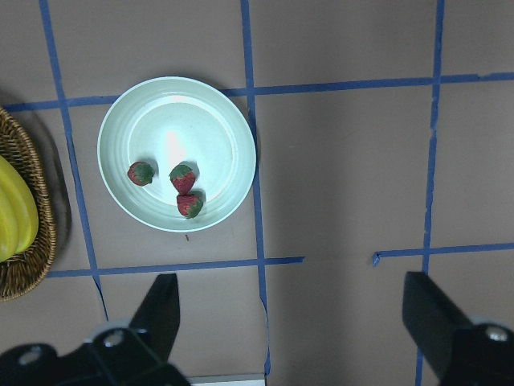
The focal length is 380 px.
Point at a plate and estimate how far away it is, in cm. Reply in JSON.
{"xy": [170, 121], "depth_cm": 47.9}
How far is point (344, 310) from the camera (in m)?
0.565
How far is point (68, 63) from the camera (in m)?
0.462
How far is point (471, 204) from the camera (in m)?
0.527
